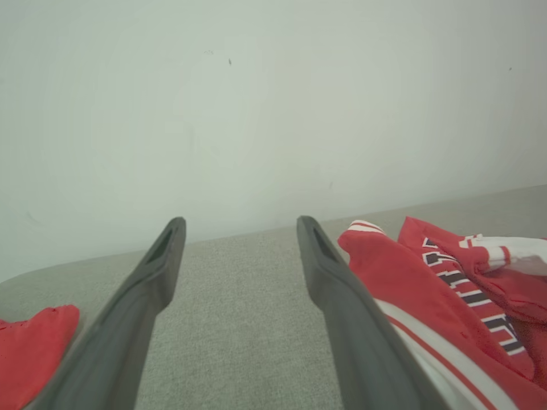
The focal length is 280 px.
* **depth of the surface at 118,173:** 48.4 cm
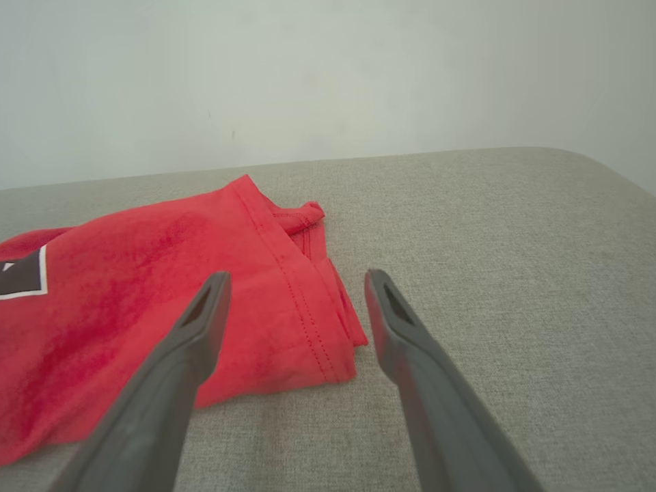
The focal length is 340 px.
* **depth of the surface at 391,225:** 28.1 cm
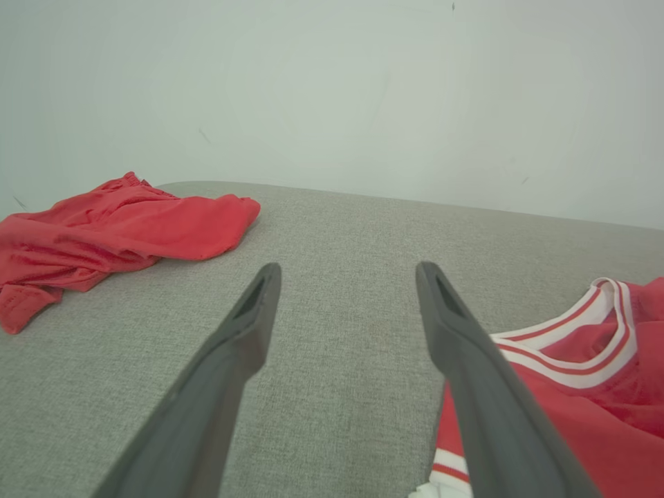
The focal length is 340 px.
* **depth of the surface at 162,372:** 20.8 cm
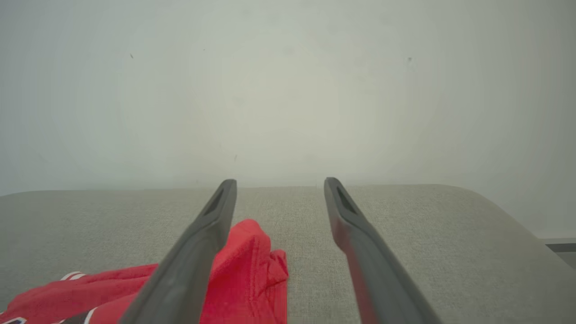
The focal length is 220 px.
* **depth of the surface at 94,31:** 45.0 cm
